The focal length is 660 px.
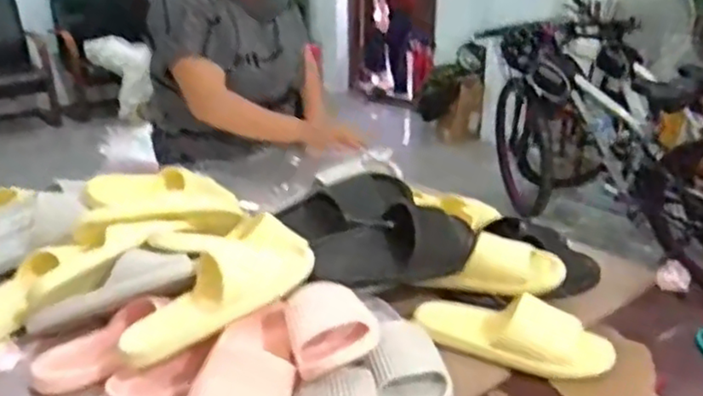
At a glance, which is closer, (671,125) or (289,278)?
(289,278)

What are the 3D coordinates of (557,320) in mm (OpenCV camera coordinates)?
(266, 158, 850)

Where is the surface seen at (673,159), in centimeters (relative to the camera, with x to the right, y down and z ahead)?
(129.2, -15.4, 264.4)

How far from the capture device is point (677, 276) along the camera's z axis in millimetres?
1071

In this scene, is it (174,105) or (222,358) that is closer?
(222,358)

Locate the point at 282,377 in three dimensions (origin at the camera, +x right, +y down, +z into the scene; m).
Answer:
(-0.077, 0.202, 0.746)

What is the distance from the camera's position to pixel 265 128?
1.544m

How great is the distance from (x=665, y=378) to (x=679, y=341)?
0.101 m

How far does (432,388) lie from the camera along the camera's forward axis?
0.798 meters

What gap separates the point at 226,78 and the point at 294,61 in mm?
256

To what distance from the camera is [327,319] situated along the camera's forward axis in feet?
2.582

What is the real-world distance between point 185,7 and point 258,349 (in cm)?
100.2

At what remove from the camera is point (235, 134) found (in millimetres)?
1545

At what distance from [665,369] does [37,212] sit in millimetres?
1024

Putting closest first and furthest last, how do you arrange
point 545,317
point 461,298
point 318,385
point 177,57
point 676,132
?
point 318,385 → point 545,317 → point 461,298 → point 177,57 → point 676,132

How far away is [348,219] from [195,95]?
0.644m

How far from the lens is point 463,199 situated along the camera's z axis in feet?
4.080

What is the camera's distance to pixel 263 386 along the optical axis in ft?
2.408

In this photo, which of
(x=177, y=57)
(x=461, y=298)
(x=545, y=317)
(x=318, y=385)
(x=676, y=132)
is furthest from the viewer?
(x=676, y=132)

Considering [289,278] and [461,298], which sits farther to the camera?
[461,298]

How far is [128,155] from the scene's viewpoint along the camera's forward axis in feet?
7.673

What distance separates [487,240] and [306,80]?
0.884 m

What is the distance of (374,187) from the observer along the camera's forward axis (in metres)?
1.085
